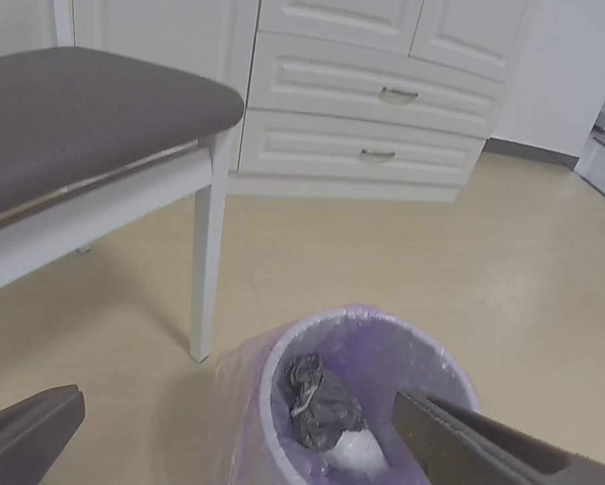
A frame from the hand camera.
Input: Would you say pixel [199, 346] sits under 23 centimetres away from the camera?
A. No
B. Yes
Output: A
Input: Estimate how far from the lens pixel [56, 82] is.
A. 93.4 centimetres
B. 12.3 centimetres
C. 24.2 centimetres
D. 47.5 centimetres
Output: C
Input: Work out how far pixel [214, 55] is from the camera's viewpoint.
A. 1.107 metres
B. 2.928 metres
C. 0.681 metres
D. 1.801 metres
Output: C
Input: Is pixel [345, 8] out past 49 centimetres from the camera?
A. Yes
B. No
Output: A
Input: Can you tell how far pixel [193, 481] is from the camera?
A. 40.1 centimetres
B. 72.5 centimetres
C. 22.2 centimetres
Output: A
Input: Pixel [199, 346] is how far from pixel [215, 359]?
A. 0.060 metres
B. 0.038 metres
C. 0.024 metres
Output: A
